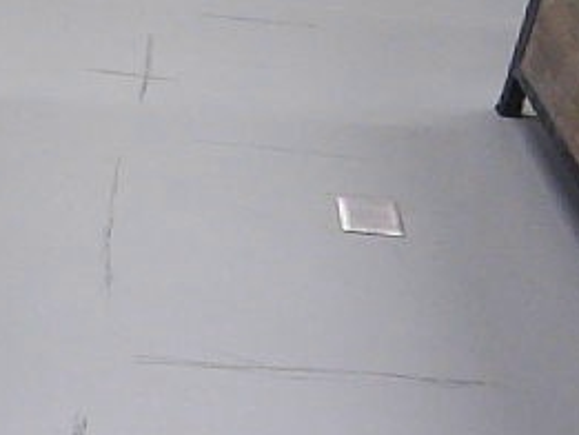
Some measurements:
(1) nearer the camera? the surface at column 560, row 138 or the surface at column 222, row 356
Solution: surface at column 222, row 356
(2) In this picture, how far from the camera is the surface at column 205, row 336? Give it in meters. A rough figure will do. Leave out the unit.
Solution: 1.7
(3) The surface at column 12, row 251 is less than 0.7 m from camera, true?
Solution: no
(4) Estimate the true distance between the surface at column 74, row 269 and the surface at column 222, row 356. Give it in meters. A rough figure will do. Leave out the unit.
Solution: 0.3
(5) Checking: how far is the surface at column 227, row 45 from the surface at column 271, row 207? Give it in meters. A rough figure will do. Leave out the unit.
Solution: 0.7
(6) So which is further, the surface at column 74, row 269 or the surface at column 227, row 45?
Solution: surface at column 227, row 45
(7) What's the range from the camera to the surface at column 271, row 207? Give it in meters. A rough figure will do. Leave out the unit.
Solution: 2.0
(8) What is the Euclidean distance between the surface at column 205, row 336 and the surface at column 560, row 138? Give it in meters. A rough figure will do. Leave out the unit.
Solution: 0.9
